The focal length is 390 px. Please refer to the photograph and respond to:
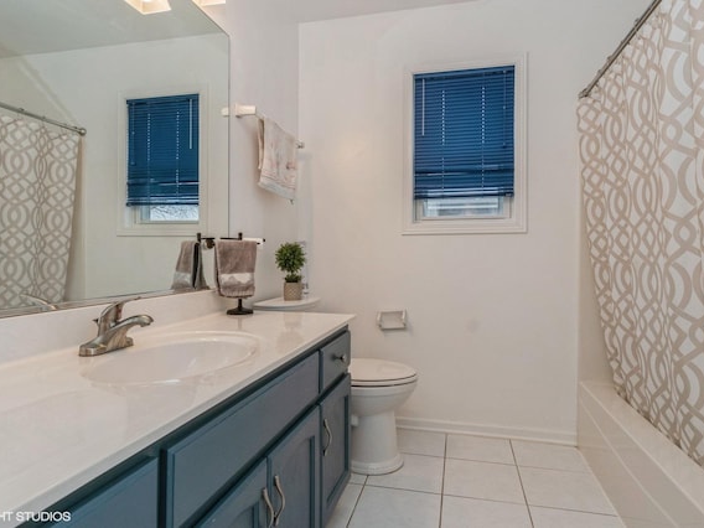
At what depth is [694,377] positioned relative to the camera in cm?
116

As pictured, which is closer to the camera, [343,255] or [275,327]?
[275,327]

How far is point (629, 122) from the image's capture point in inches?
60.0

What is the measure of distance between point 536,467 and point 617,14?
2.36 m

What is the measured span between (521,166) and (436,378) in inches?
51.3

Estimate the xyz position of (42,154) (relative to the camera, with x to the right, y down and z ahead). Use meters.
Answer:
(-0.78, -0.28, 1.01)

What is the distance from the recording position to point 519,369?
2177mm

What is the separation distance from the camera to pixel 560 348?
212 centimetres

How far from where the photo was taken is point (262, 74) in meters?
2.04

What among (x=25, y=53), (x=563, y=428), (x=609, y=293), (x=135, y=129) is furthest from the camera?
(x=563, y=428)

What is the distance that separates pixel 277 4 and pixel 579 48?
166 centimetres

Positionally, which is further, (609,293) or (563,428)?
(563,428)

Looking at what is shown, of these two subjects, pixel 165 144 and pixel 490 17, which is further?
pixel 490 17

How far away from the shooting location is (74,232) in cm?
110

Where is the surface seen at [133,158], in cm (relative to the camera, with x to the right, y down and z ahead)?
(-70, -34, 128)

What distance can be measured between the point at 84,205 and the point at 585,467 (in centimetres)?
235

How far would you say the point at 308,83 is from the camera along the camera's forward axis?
247cm

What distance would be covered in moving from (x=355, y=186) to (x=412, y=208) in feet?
1.24

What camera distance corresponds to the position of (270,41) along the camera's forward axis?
2.15 meters

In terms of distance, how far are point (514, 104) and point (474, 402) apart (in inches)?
67.0

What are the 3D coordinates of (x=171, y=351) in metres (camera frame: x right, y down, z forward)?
(-0.53, 0.26, 1.16)

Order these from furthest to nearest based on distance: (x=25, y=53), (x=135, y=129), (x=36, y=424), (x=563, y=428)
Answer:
(x=563, y=428), (x=135, y=129), (x=25, y=53), (x=36, y=424)

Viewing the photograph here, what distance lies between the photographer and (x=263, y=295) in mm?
2124
